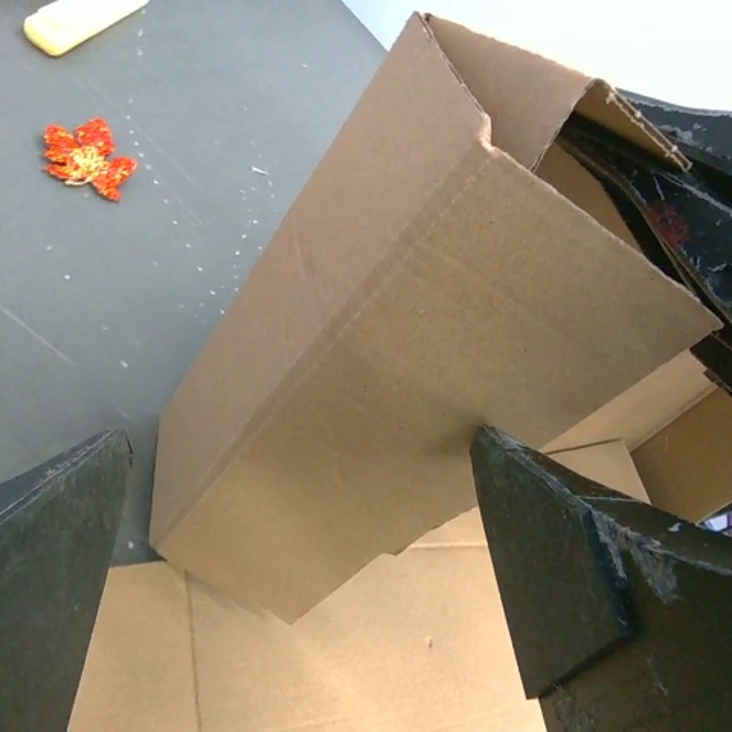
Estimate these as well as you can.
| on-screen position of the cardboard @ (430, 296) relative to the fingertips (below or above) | Above |
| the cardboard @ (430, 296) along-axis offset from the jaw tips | 13 mm |
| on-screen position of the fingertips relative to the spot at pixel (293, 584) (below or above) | Above |
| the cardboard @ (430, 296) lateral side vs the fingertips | Right |
